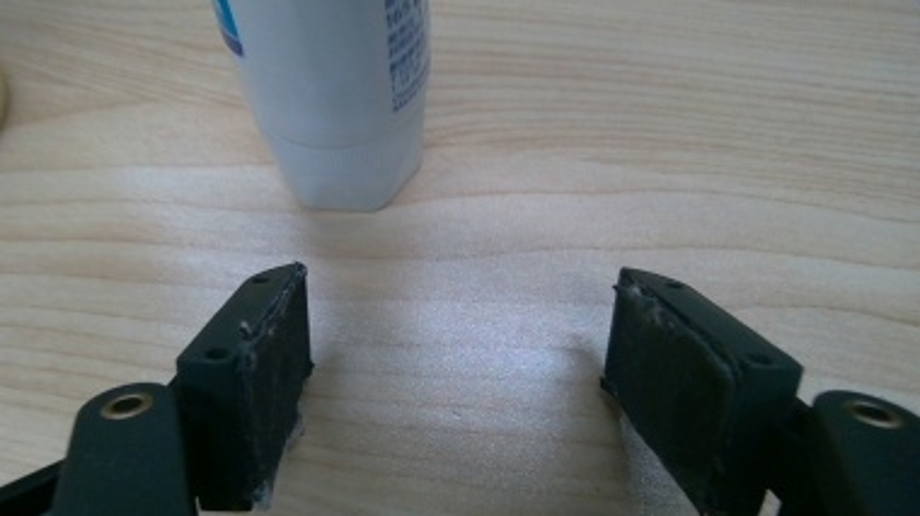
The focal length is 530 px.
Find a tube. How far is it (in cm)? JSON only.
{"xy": [328, 93], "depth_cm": 8.9}
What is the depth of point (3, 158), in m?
0.133
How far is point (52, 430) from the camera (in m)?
0.103
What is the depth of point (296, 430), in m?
0.102
